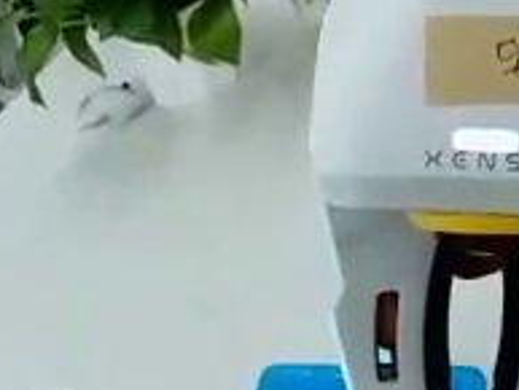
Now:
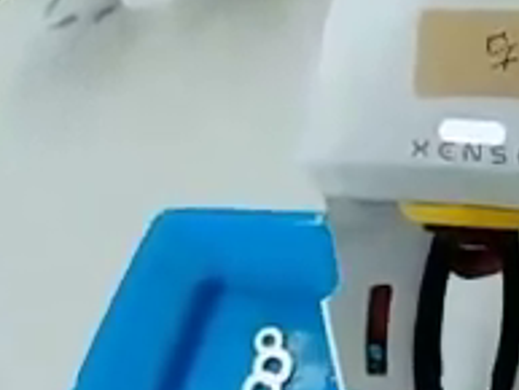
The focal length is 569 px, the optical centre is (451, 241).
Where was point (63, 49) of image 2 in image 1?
[99, 150]
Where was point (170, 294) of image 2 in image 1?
out of view
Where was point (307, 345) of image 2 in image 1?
out of view
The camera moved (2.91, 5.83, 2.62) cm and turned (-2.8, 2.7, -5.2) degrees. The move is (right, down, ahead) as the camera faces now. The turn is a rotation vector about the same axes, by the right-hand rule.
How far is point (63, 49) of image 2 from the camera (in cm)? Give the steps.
Match in image 1: (99, 150)
Lens distortion: too large to triangulate
Depth ~ 54.5 cm
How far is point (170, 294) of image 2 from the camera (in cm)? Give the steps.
Match in image 1: out of view, so can't triangulate
Depth ~ 26.9 cm
